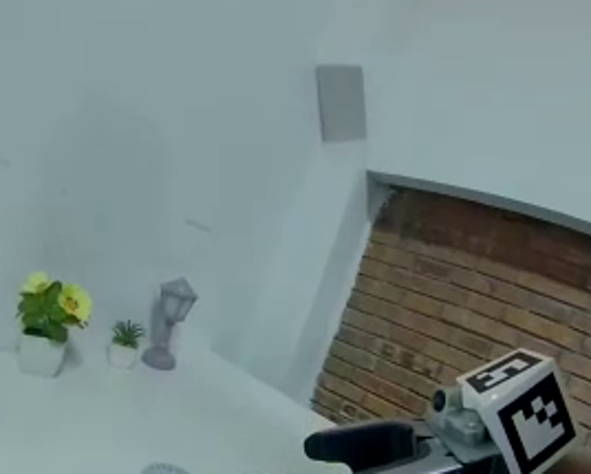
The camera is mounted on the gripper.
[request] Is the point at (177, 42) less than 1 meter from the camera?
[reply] Yes
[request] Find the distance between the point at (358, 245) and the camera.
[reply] Its depth is about 1.093 meters.
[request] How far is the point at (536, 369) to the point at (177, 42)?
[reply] ~0.701 meters
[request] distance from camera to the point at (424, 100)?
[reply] Estimated at 0.998 meters.
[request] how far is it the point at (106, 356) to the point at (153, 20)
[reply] About 0.608 meters.
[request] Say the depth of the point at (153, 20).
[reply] It's roughly 0.529 meters from the lens.
